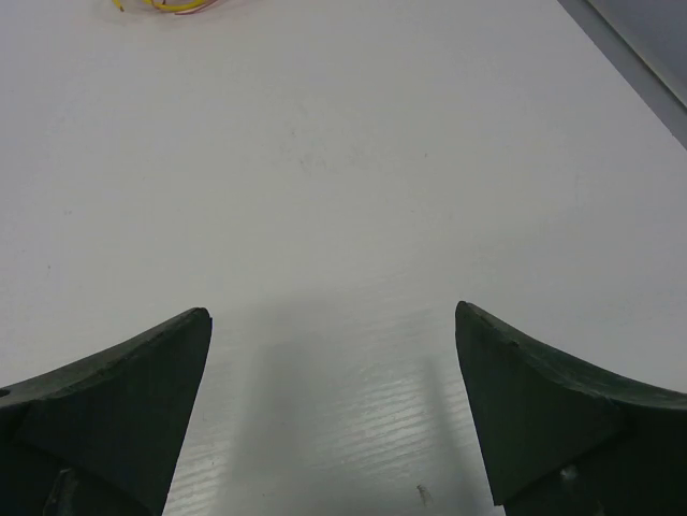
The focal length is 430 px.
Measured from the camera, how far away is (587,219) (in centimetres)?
21.3

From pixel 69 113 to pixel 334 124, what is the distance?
16.5cm

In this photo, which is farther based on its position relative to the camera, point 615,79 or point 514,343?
point 615,79

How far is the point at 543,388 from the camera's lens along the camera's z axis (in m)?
0.083

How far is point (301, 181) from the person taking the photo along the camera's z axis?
0.753ft

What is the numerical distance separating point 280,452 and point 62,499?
0.103m

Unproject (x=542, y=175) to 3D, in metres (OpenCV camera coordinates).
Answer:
(0.106, -0.046, 0.227)

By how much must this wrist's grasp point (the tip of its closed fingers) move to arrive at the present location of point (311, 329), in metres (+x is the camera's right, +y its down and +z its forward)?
(-0.010, 0.011, 0.041)

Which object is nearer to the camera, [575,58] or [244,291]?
[244,291]

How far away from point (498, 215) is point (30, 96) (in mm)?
295

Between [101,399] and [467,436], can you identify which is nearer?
[101,399]

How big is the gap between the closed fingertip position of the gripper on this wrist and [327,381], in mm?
44

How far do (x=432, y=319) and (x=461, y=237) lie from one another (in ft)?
0.153

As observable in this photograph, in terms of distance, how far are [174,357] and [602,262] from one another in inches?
7.57

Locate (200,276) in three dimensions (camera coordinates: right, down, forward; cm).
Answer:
(-7.0, 0.8, 20.4)

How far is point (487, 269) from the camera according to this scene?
0.202 meters

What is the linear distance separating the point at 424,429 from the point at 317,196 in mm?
125

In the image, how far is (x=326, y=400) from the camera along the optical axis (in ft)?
0.577

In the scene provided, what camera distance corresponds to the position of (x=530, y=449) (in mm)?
90

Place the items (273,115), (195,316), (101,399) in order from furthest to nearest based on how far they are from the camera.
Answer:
(273,115) → (195,316) → (101,399)

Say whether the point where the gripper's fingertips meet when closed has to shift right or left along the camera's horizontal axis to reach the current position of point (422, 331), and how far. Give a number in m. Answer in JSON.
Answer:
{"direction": "right", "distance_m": 0.039}

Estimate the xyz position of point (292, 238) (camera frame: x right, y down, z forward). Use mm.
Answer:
(-27, -11, 213)

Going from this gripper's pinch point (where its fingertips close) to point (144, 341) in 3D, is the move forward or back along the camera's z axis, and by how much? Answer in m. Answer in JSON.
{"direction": "back", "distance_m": 0.041}

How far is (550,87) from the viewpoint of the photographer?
0.846ft

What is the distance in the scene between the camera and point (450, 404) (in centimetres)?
17.4

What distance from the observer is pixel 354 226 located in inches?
8.47

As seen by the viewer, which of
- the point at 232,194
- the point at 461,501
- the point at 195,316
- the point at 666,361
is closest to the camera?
the point at 195,316
